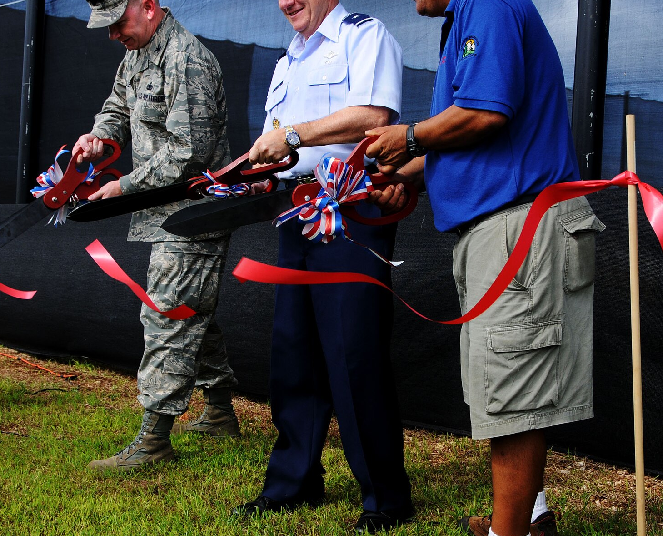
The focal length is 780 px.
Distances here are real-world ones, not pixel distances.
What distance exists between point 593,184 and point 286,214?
777mm

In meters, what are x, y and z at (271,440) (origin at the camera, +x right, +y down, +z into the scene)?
(-0.23, 0.66, 2.99)

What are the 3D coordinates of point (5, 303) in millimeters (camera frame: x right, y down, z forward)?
(-2066, 227, 4858)

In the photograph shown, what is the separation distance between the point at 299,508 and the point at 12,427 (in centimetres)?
146

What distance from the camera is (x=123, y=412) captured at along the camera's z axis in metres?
3.40

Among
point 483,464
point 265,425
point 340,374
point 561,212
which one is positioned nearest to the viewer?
point 561,212

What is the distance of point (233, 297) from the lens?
3.75 meters

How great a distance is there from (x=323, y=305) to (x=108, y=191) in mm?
1012

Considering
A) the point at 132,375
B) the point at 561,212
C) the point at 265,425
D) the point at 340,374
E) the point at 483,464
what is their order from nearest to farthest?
the point at 561,212 → the point at 340,374 → the point at 483,464 → the point at 265,425 → the point at 132,375

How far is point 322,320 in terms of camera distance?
2.14 m

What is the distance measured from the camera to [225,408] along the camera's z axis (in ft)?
10.2

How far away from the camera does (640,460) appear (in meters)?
1.43

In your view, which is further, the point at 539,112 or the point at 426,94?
the point at 426,94

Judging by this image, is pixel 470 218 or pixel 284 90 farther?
pixel 284 90

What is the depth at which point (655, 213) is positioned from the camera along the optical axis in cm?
150

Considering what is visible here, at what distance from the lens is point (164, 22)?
266cm

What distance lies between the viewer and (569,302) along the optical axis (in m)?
1.70

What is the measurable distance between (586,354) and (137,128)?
170 cm

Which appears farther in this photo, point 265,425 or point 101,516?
point 265,425

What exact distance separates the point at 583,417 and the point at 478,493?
0.80 metres

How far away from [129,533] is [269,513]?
0.38 metres

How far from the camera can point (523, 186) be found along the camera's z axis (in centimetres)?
168

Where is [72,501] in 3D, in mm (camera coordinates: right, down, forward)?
(-748, 672, 2239)
